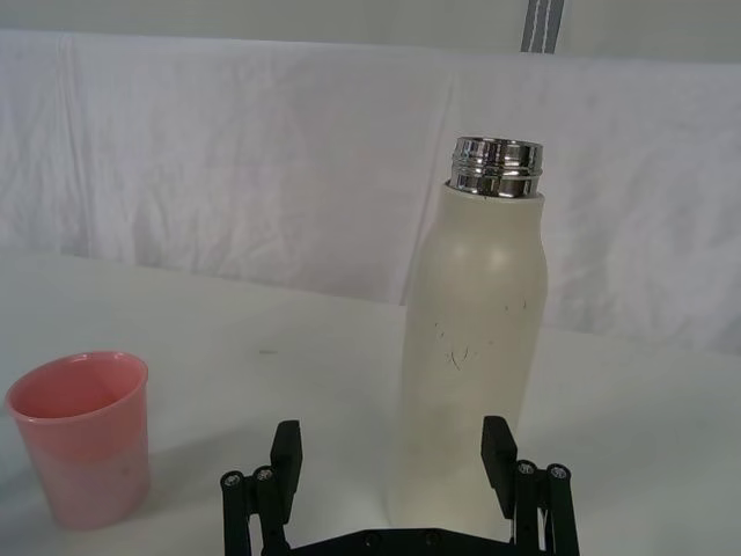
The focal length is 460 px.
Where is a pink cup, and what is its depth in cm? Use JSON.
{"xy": [85, 434], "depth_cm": 23.1}
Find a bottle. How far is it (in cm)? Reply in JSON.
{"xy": [469, 360], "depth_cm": 21.1}
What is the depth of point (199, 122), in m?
0.631
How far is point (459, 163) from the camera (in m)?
0.206
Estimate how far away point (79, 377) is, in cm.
27.5
